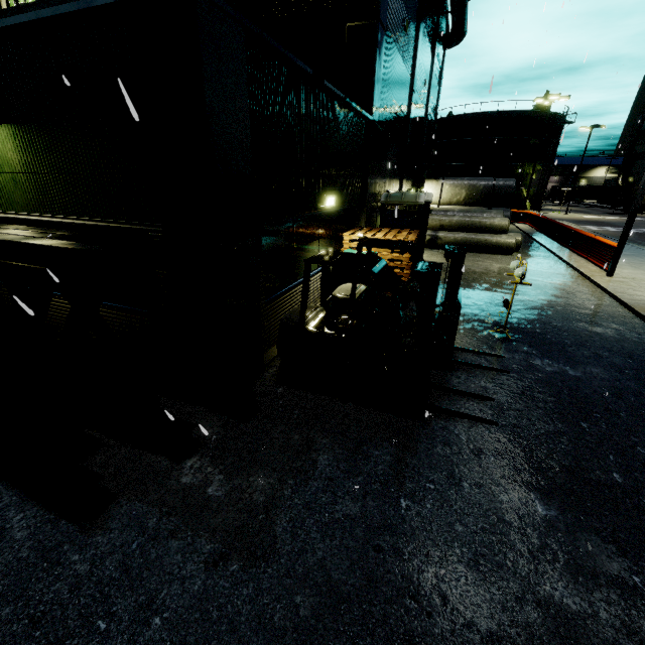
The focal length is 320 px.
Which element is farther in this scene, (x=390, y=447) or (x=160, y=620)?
(x=390, y=447)

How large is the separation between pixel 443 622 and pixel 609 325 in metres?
9.02

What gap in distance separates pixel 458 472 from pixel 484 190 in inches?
853

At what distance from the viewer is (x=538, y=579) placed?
2.93 metres

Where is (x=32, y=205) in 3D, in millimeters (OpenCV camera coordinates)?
(-5131, -2079, 5711)

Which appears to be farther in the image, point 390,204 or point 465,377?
point 390,204

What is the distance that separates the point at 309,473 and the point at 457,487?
1.75 m

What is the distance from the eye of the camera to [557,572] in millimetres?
2984

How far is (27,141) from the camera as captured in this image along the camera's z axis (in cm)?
519

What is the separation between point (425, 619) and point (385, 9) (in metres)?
13.7

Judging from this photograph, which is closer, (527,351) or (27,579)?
(27,579)

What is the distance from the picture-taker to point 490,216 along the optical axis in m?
18.5

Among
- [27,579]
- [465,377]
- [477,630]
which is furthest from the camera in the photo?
[465,377]

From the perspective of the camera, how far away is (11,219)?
20.6 ft

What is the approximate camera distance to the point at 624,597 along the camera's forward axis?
2.82 meters

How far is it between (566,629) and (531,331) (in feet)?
21.8

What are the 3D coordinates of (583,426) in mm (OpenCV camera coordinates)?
(3888, 1557, 4812)

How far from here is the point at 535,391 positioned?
5617mm

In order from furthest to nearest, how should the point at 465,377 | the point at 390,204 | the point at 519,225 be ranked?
the point at 519,225, the point at 390,204, the point at 465,377

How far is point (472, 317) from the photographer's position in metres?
8.67

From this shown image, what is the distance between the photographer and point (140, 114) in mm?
4273

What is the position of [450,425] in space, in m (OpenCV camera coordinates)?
(1.90, 1.53, 4.78)

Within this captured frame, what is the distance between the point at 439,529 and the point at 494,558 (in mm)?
511
